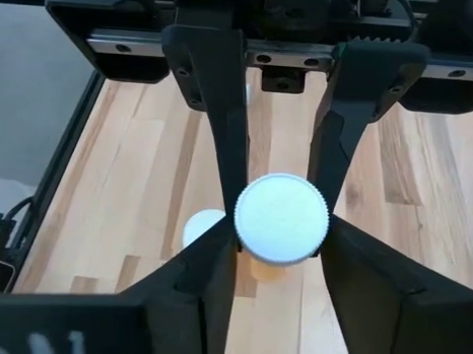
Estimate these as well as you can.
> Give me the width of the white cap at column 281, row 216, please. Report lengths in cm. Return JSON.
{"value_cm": 2.6}
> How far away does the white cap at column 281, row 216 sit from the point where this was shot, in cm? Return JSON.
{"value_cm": 9.1}
